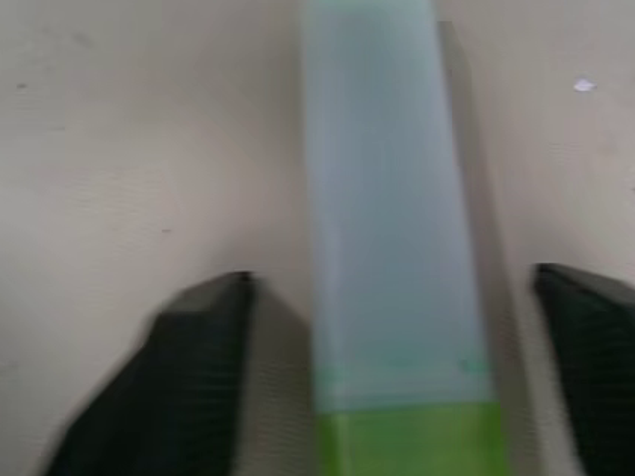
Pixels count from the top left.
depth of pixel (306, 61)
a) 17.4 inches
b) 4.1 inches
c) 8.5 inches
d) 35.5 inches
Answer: b) 4.1 inches
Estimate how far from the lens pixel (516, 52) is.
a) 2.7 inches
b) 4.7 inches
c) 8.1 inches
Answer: b) 4.7 inches
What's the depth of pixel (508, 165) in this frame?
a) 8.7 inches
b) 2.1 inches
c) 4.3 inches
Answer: c) 4.3 inches
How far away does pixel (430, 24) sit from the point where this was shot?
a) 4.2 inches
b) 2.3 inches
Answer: a) 4.2 inches
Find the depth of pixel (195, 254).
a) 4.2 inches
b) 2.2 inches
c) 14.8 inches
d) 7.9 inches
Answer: a) 4.2 inches
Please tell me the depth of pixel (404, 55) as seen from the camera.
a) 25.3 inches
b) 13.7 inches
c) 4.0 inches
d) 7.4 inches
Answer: c) 4.0 inches
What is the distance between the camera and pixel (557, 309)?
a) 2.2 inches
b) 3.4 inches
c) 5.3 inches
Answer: b) 3.4 inches
